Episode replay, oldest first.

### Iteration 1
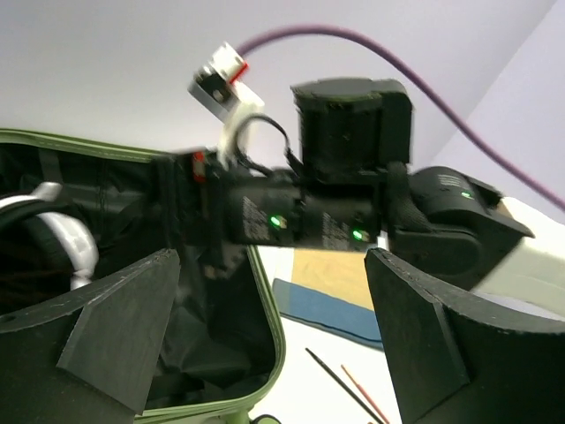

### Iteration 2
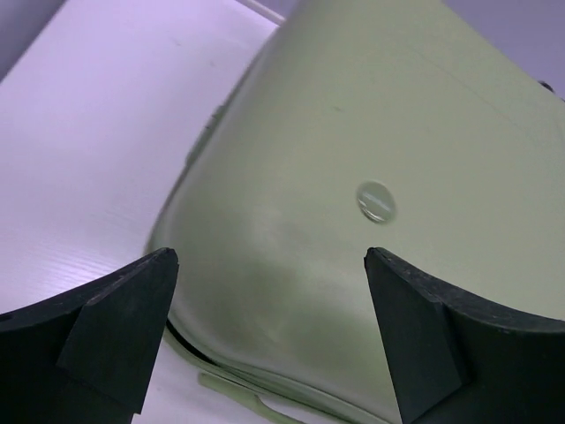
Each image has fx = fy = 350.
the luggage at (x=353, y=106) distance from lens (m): 0.250
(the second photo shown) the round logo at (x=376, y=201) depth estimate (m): 0.232
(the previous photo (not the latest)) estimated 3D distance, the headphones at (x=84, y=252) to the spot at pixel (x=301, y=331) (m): 0.347
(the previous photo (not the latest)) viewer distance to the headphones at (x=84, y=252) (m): 0.366
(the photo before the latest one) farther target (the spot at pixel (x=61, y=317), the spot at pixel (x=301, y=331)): spot at pixel (x=301, y=331)
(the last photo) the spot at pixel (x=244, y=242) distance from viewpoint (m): 0.197
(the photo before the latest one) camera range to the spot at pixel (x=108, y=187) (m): 0.564
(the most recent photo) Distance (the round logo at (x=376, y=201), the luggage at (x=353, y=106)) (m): 0.073
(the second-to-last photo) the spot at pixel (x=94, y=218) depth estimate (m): 0.520
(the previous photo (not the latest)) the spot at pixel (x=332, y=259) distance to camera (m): 0.731
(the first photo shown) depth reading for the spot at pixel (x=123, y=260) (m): 0.505
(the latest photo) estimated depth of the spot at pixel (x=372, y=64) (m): 0.274
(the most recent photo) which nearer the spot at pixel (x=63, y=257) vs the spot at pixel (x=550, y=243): spot at pixel (x=550, y=243)
